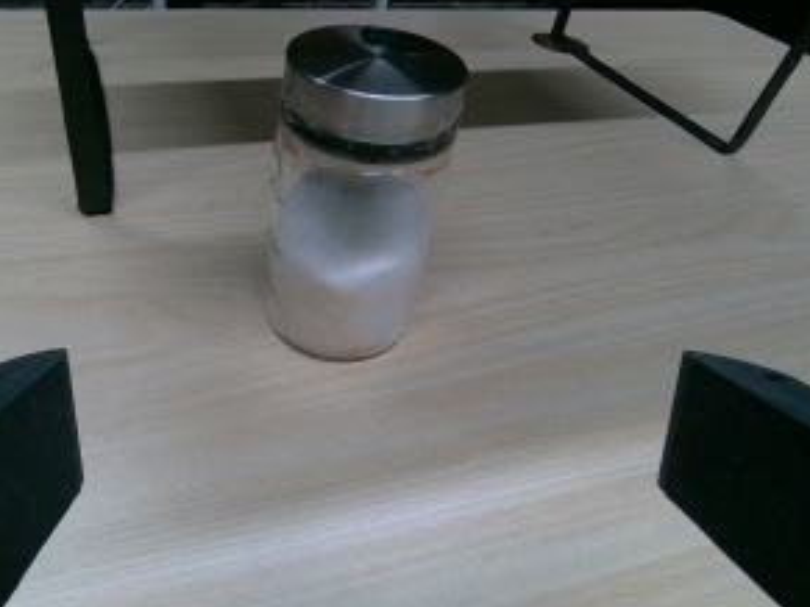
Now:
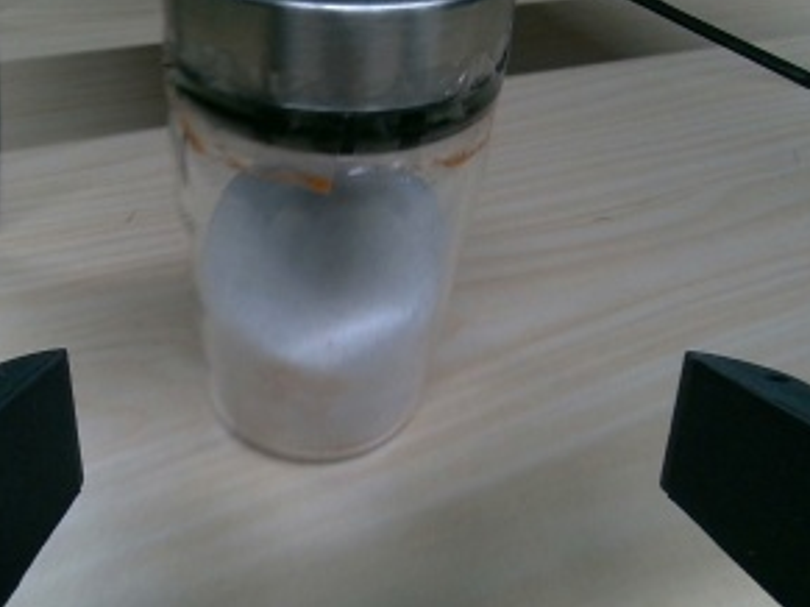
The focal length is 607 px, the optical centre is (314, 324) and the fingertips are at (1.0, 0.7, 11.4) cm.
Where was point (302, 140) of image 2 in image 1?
[351, 155]
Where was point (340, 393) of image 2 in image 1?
[357, 308]
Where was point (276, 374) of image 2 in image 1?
[319, 292]
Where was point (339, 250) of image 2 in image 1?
[362, 220]
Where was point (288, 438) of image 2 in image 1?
[319, 340]
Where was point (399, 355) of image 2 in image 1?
[394, 288]
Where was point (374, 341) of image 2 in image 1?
[379, 275]
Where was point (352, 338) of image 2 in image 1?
[366, 273]
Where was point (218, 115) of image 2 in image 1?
[309, 139]
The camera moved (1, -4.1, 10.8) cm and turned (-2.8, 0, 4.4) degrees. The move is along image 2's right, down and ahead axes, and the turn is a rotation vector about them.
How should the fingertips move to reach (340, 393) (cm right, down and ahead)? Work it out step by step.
In image 1: (357, 308)
Lens distortion: small
With the camera's turn undone = (357, 308) rotated by (2.8, 0, -4.4) degrees = (355, 275)
Shift in y = 275 - 393 = -118 px
Pixels from centre = 275 - 324 = -49 px
Depth = (focal length · move down - pixels from centre · move ahead) / shift = (607 · (-4.1) - (-49) · 10.8) / (-118) = (-2488.7 - (-529.2)) / (-118) = -1959.5 / (-118) = 16.6 cm
Right of the camera = (x - centre x) · depth / focal length = (340 - 314) · 16.6 / 607 = 0.7 cm
Down from the camera = (y - centre y) · depth / focal length = (393 - 324) · 16.6 / 607 = 1.9 cm
From the fingertips = (right, down, depth) - fingertips = (0.7, 1.9, 16.6) - (1.0, 0.7, 11.4) = (-0.3, 1.2, 5.2) cm
Between the fingers? no
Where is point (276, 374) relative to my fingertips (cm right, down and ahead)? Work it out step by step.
In image 1: (319, 292)
Lens distortion: small
With the camera's turn undone = (319, 292) rotated by (2.8, 0, -4.4) degrees = (315, 262)
Shift in y = 262 - 374 = -112 px
Pixels from centre = 262 - 324 = -62 px
Depth = (focal length · move down - pixels from centre · move ahead) / shift = (607 · (-4.1) - (-62) · 10.8) / (-112) = (-2488.7 - (-669.6)) / (-112) = -1819.1 / (-112) = 16.2 cm
Right of the camera = (x - centre x) · depth / focal length = (276 - 314) · 16.2 / 607 = -1.0 cm
Down from the camera = (y - centre y) · depth / focal length = (374 - 324) · 16.2 / 607 = 1.3 cm
From the fingertips = (right, down, depth) - fingertips = (-1.0, 1.3, 16.2) - (1.0, 0.7, 11.4) = (-2.0, 0.6, 4.8) cm
Between the fingers? no
